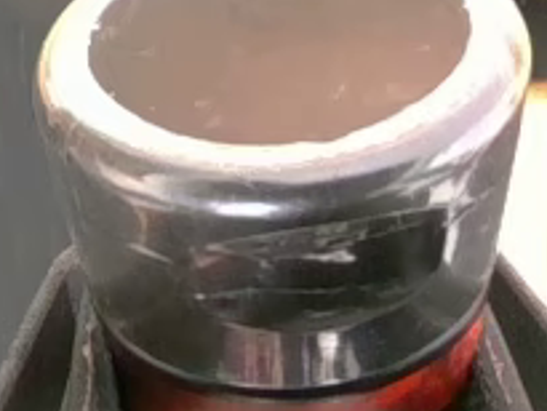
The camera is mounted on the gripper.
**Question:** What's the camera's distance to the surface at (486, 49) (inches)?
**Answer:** About 3.1 inches

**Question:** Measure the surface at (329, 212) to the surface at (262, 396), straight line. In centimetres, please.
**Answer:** About 2.3 centimetres

